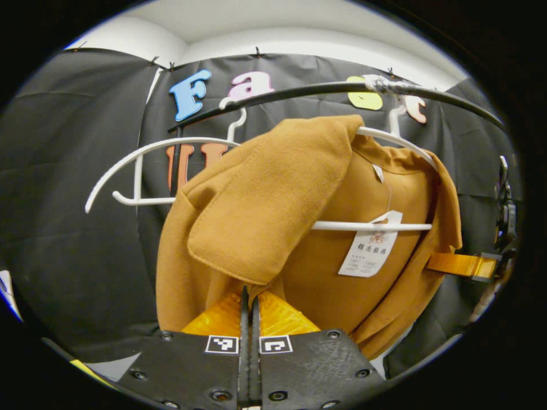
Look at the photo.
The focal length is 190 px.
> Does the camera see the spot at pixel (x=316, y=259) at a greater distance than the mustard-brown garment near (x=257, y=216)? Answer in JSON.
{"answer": true}
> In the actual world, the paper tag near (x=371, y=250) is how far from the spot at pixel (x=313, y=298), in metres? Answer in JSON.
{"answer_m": 0.077}
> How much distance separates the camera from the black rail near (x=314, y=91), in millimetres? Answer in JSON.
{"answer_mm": 177}
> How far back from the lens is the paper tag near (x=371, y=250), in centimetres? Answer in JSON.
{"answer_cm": 15.1}
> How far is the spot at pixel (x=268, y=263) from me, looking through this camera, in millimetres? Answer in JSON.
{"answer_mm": 86}
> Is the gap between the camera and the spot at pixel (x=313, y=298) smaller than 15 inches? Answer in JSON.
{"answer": true}
